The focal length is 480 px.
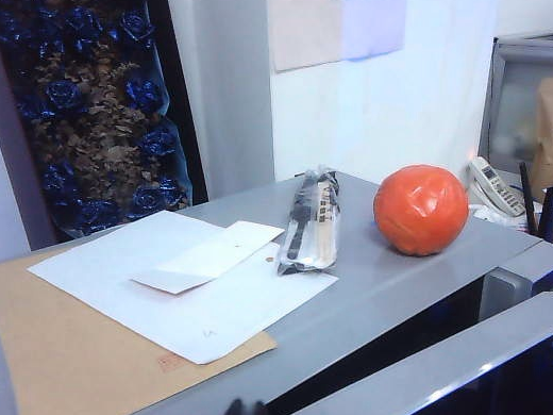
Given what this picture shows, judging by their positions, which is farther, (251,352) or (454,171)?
(454,171)

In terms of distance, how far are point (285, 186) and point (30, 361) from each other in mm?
328

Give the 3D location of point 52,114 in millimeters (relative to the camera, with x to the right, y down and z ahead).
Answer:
(-264, -110, 587)

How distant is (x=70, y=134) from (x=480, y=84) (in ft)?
2.673

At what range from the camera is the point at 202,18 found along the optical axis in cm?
76.5

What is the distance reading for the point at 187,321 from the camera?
32.8cm

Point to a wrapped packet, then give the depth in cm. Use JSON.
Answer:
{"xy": [311, 219], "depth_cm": 45.4}

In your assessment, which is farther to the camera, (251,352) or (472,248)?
(472,248)

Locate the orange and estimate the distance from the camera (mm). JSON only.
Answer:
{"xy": [421, 208], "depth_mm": 368}

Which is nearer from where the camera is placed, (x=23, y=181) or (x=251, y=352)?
(x=251, y=352)

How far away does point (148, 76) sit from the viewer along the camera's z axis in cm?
65.4

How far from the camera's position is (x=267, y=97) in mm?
687

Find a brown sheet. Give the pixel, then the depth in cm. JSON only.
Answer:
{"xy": [63, 358], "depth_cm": 30.1}

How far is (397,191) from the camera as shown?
38.0 cm

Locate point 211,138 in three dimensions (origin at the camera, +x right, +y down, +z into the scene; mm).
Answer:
(-113, -119, 845)

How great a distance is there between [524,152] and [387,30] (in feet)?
1.993

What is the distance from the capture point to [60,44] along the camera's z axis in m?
0.592

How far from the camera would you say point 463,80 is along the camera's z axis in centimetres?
96.9

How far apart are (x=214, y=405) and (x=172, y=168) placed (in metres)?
0.445

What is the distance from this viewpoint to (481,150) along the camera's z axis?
121.1 centimetres
